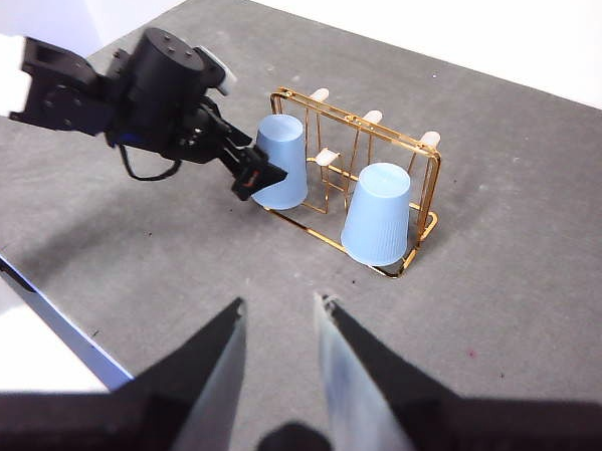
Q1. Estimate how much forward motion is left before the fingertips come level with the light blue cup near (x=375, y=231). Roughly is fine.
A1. 36 centimeters

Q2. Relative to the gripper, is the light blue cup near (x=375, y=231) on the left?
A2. No

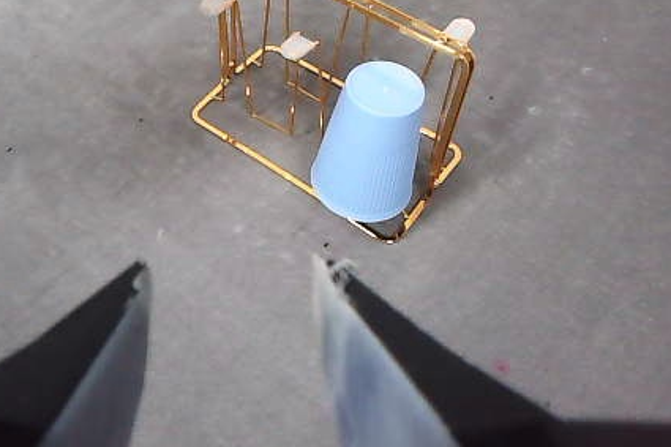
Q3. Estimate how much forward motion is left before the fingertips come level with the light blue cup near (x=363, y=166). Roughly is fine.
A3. 36 centimeters

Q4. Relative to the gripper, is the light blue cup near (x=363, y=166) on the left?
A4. No

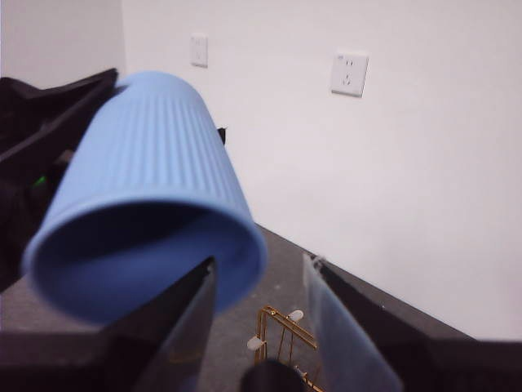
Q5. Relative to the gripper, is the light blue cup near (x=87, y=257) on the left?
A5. Yes

